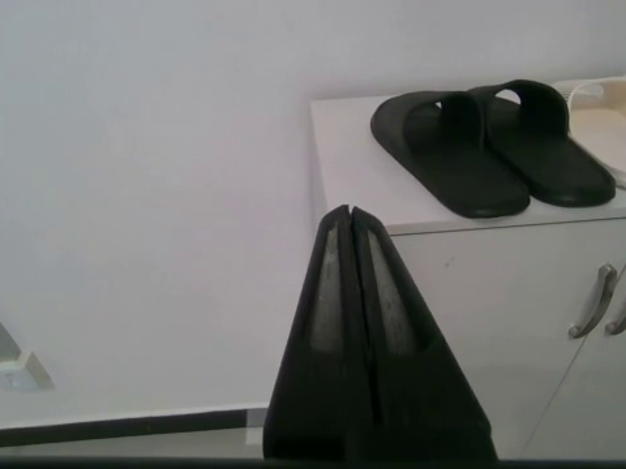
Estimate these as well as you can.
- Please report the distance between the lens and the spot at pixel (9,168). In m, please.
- 0.528 m, roughly.
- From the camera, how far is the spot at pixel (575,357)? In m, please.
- It's 0.421 m away.
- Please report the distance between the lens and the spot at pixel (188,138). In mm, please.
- The depth is 527 mm.
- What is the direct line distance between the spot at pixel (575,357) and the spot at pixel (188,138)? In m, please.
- Roughly 0.497 m.
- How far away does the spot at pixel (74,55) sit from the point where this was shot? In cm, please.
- It's roughly 46.2 cm from the lens.
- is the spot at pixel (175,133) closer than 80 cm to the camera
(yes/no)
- yes
